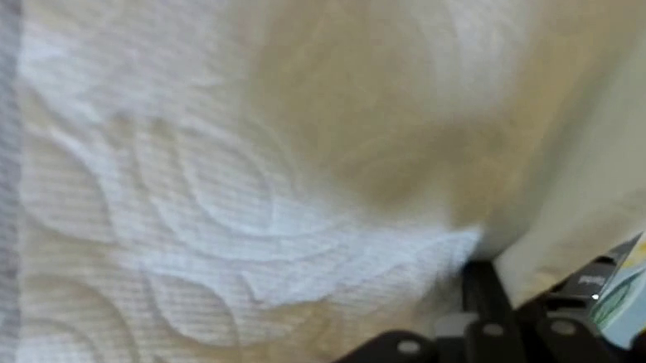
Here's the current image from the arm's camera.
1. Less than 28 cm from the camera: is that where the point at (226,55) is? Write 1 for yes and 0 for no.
1
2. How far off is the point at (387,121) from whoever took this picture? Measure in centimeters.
14.3 cm
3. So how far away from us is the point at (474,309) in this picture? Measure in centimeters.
14.3 cm
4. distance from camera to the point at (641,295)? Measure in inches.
11.1 in
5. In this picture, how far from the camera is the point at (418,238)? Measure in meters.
0.160 m
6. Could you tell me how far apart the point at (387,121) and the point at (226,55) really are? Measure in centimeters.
4.0 cm
